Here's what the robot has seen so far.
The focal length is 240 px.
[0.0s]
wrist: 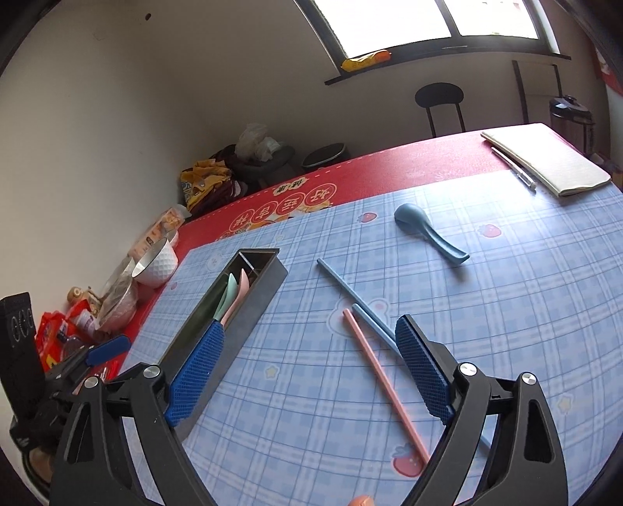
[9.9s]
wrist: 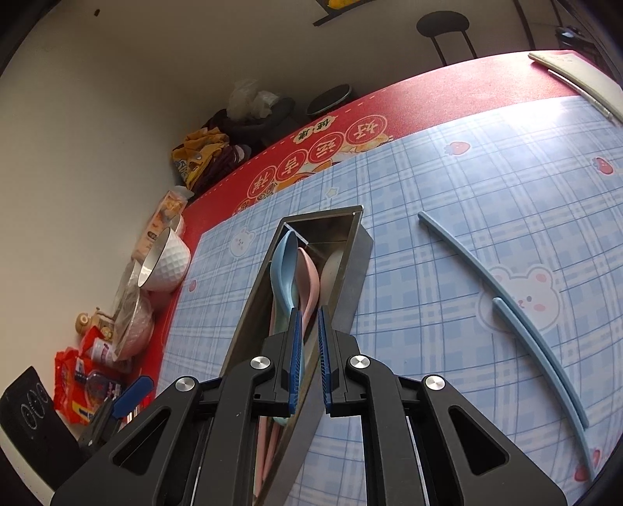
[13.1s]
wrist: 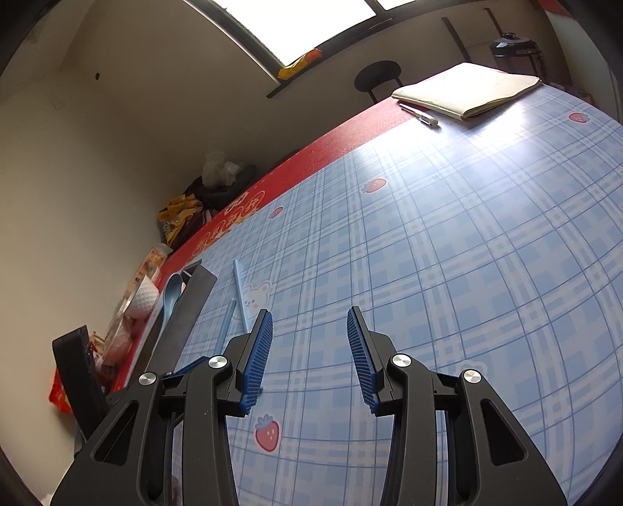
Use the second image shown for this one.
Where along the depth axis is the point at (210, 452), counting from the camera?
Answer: ~3.9 centimeters
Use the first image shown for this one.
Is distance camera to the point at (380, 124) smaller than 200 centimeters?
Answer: Yes
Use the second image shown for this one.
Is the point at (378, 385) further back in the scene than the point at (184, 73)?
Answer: No
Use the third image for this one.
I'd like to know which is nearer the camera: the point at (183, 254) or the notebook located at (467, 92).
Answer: The notebook located at (467, 92)
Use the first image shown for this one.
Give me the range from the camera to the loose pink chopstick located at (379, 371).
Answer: ~18.0 centimeters
